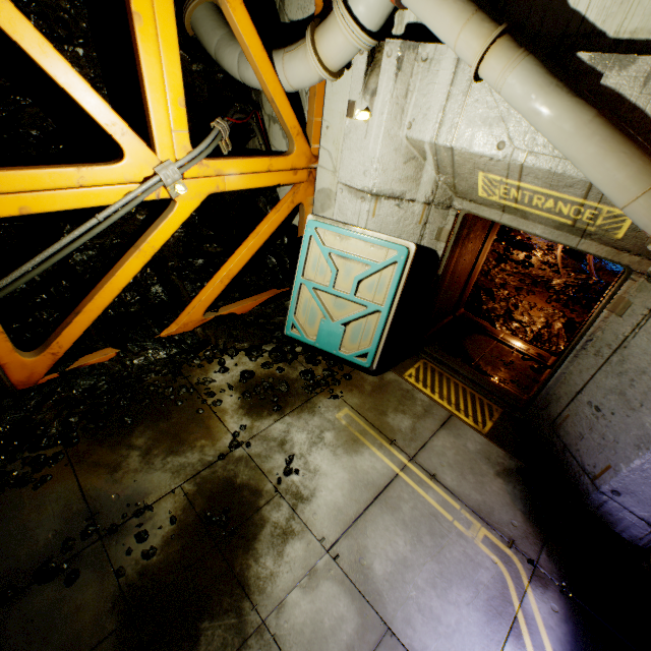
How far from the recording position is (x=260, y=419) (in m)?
4.26

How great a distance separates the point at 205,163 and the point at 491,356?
5413 millimetres

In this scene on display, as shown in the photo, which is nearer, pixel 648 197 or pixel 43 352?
pixel 648 197

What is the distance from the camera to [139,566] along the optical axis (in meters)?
2.90

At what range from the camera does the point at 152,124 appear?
3.53m

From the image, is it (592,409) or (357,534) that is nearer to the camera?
(357,534)

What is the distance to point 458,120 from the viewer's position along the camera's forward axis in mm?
3430

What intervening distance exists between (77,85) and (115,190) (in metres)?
0.94

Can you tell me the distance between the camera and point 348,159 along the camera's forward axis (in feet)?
14.5

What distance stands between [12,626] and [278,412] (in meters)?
2.83

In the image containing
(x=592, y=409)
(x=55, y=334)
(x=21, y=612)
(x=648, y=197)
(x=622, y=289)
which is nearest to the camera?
(x=648, y=197)

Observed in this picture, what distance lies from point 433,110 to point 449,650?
513 centimetres

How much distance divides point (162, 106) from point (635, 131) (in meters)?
4.39

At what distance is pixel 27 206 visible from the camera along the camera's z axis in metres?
3.16

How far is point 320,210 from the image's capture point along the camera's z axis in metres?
5.72

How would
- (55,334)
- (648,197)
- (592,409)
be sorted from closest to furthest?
1. (648,197)
2. (592,409)
3. (55,334)

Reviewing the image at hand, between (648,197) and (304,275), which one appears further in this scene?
(304,275)

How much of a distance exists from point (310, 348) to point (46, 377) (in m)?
3.54

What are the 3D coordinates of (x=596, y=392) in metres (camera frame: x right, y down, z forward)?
(3.06, 0.75, 3.67)

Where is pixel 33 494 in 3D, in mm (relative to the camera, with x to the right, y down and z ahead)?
(-2920, 1691, 3250)

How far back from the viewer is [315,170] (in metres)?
5.42

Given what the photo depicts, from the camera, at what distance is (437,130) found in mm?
3609

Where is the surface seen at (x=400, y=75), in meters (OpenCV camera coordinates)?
(0.83, -2.77, 3.61)
